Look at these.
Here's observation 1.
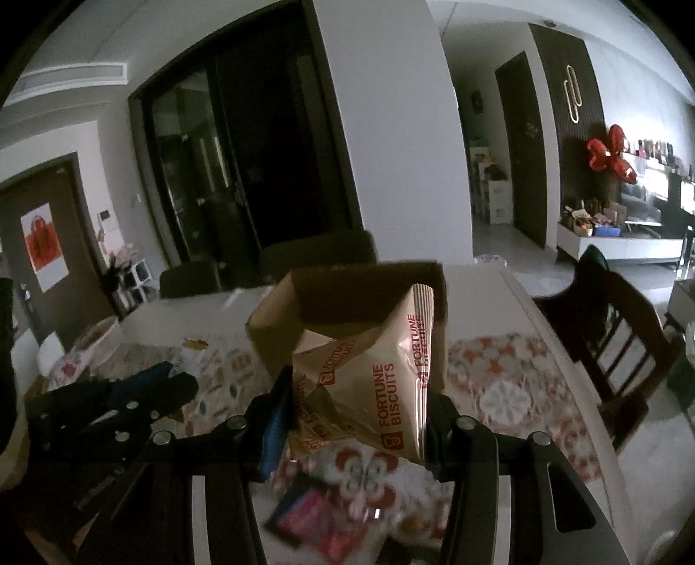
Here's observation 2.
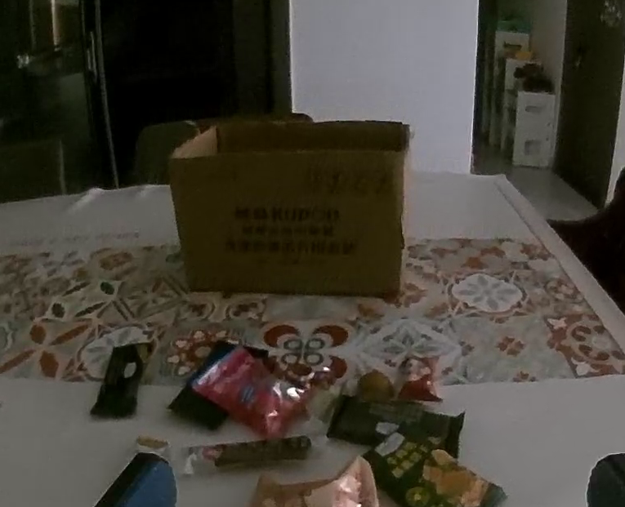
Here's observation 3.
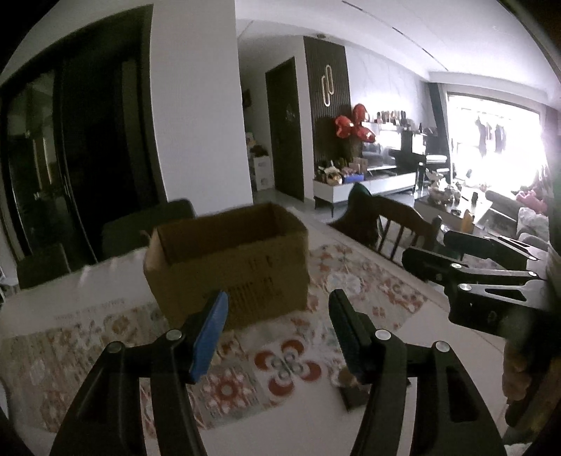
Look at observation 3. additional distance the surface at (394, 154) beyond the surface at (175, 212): 235.7 cm
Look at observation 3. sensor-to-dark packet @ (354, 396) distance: 19.8 cm
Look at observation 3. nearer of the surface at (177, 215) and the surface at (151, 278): the surface at (151, 278)
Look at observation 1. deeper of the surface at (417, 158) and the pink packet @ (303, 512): the surface at (417, 158)
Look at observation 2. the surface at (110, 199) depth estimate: 88.6 cm
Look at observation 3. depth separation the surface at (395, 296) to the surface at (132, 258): 20.2 cm
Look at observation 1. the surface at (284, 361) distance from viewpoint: 31.8 cm
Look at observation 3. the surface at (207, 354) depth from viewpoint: 7.8 cm
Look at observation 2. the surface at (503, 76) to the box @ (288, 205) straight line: 377.7 cm
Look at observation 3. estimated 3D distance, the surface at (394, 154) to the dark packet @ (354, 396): 374.2 cm
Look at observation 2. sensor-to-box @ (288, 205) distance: 47.4 cm
